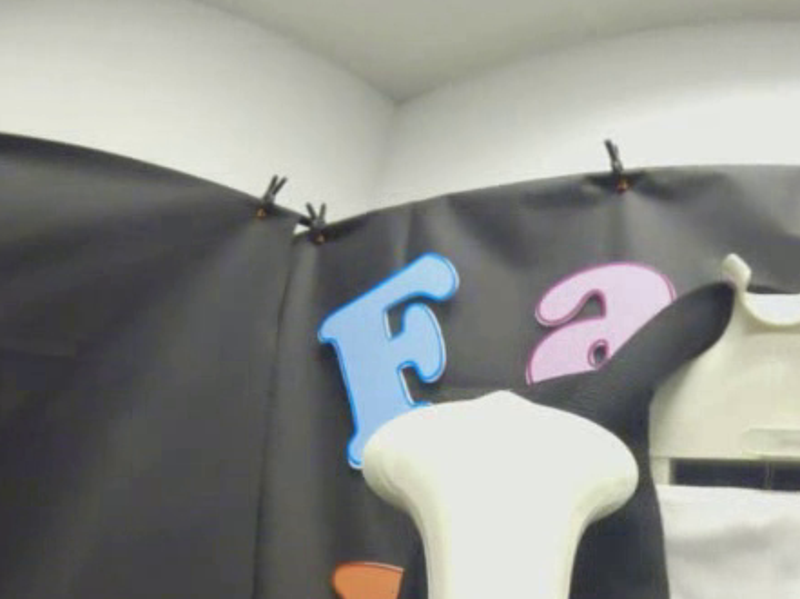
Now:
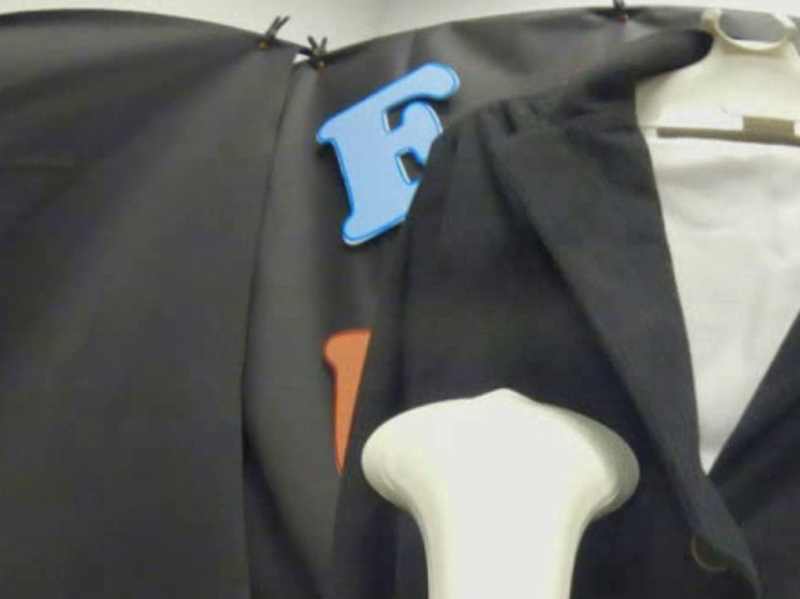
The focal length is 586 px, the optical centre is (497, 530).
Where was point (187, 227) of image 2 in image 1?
[195, 441]
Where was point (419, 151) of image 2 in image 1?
[421, 366]
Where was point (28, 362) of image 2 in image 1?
[48, 566]
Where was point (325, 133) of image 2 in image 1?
[327, 331]
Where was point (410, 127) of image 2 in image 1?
[411, 335]
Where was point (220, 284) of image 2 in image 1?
[228, 501]
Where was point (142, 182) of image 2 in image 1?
[150, 388]
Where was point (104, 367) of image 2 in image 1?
[121, 579]
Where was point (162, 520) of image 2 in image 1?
out of view
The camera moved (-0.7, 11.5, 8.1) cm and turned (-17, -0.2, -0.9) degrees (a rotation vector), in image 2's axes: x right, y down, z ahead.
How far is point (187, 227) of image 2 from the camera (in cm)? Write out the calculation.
In image 1: (195, 441)
Lens distortion: too large to triangulate
Depth: about 67.1 cm
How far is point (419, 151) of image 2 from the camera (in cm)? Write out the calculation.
In image 1: (421, 366)
Lens distortion: too large to triangulate
Depth: about 71.4 cm
